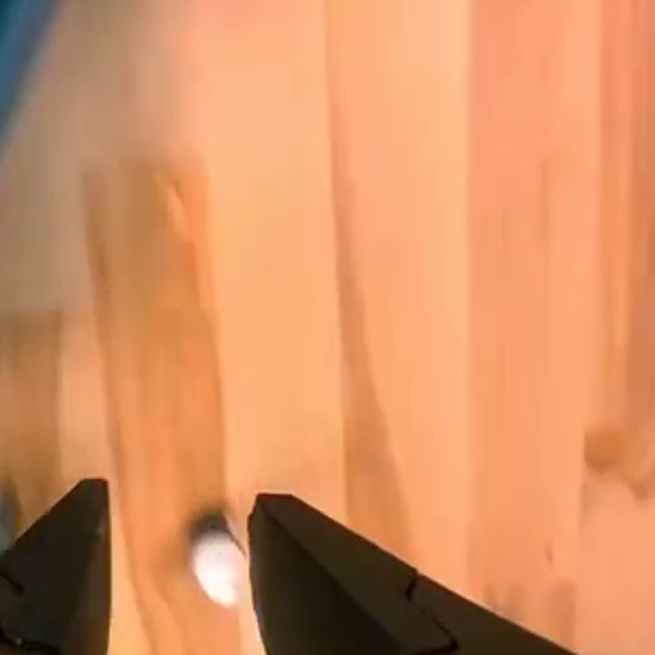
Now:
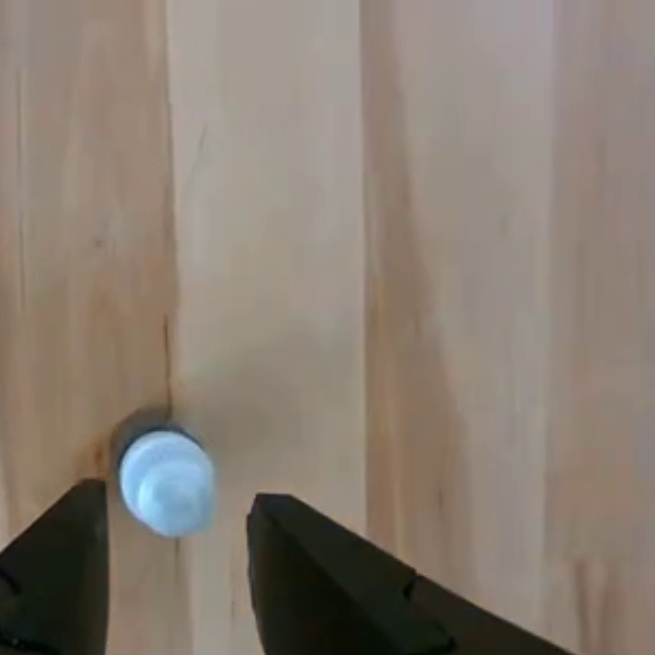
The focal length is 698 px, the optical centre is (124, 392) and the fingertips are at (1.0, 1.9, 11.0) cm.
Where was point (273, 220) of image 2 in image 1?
[284, 397]
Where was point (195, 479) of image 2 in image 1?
[237, 565]
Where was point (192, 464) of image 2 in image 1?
[235, 555]
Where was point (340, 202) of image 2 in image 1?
[326, 385]
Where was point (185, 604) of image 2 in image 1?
out of view
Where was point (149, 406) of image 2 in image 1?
[207, 514]
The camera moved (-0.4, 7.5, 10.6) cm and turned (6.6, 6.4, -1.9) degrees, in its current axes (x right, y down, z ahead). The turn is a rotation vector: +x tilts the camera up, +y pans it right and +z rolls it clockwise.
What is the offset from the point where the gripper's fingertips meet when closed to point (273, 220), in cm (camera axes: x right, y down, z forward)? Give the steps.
In image 1: (284, 397)
Lens distortion: small
Without the rotation = (284, 397) rotated by (-6.6, -6.4, 1.9) degrees = (203, 481)
Shift in y = 481 - 220 = 261 px
Pixels from centre = 481 - 392 = 89 px
Depth = (focal length × move down - pixels from centre × move ahead) / shift = (698 × 7.5 - 89 × 10.6) / 261 = (5235 - 943.4) / 261 = 4291.6 / 261 = 16.4 cm
Right of the camera = (x - centre x) × depth / focal length = (273 - 124) × 16.4 / 698 = 3.5 cm
Down from the camera = (y - centre y) × depth / focal length = (220 - 392) × 16.4 / 698 = -4.0 cm
From the fingertips = (right, down, depth) - fingertips = (3.5, -4.0, 16.4) - (1.0, 1.9, 11.0) = (2.5, -5.9, 5.4) cm
Between the fingers? no
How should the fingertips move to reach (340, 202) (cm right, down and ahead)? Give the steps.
In image 1: (326, 385)
Lens distortion: small
Without the rotation = (326, 385) rotated by (-6.6, -6.4, 1.9) degrees = (243, 470)
Shift in y = 470 - 202 = 268 px
Pixels from centre = 470 - 392 = 78 px
Depth = (focal length × move down - pixels from centre × move ahead) / shift = (698 × 7.5 - 78 × 10.6) / 268 = (5235 - 826.8) / 268 = 4408.2 / 268 = 16.4 cm
Right of the camera = (x - centre x) × depth / focal length = (340 - 124) × 16.4 / 698 = 5.1 cm
Down from the camera = (y - centre y) × depth / focal length = (202 - 392) × 16.4 / 698 = -4.5 cm
From the fingertips = (right, down, depth) - fingertips = (5.1, -4.5, 16.4) - (1.0, 1.9, 11.0) = (4.1, -6.4, 5.4) cm
Between the fingers? no
